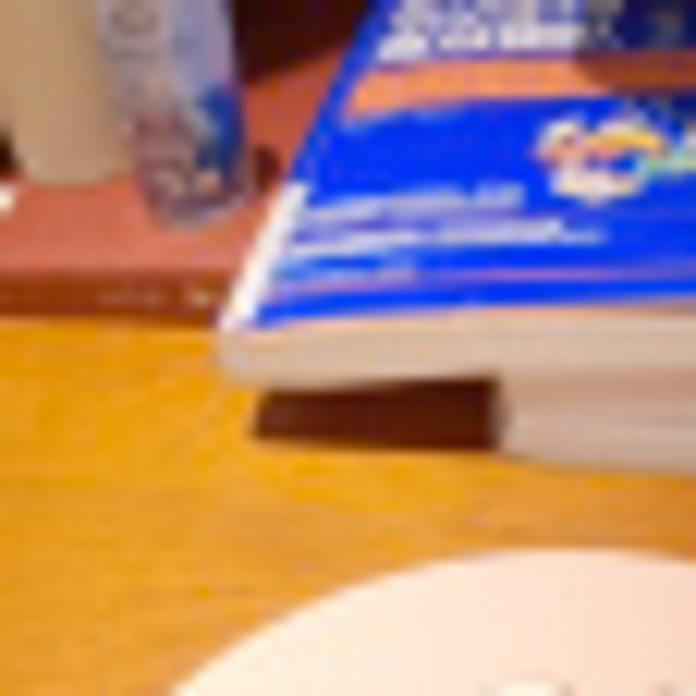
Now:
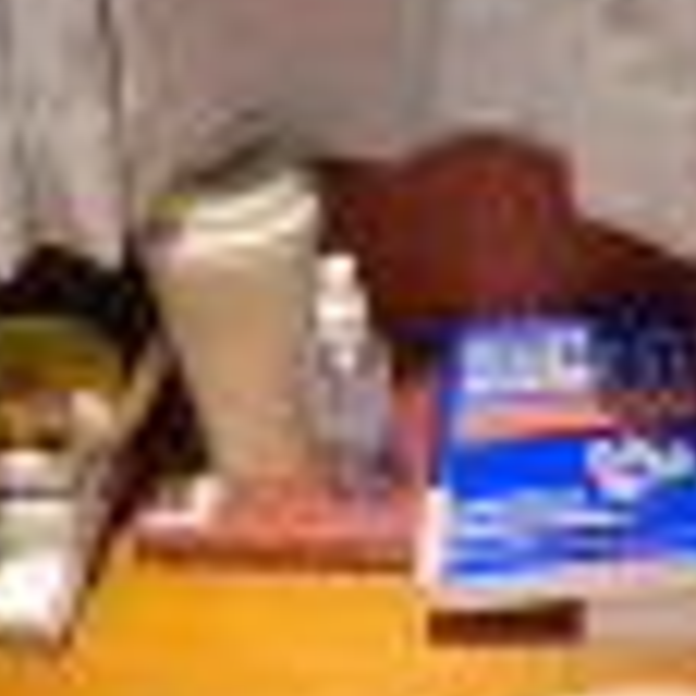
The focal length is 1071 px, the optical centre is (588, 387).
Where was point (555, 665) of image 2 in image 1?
[454, 497]
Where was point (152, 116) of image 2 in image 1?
out of view
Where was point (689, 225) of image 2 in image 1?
out of view
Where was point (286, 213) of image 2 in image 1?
out of view
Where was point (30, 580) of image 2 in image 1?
out of view
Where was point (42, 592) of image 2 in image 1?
out of view
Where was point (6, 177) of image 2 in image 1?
out of view
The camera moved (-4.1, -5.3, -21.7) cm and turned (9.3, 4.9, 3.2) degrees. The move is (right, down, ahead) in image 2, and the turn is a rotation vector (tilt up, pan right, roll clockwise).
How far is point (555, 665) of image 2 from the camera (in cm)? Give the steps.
Same point in image 1: (454, 497)
Lens distortion: small
With the camera's turn undone = (454, 497) rotated by (-9.3, -4.9, -3.2) degrees = (366, 691)
Parallax in x = 366 - 555 = -189 px
Pixels from centre = 366 - 588 = -222 px
Depth = (focal length · move right - pixels from centre · move ahead) / parallax = (1071 · (-4.1) - (-222) · (-21.7)) / (-189) = (-4391.1 - 4817.4) / (-189) = -9208.5 / (-189) = 48.7 cm
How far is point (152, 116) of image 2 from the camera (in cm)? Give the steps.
Same point in image 1: out of view, so can't triangulate
Depth by eye ≈ 40.9 cm
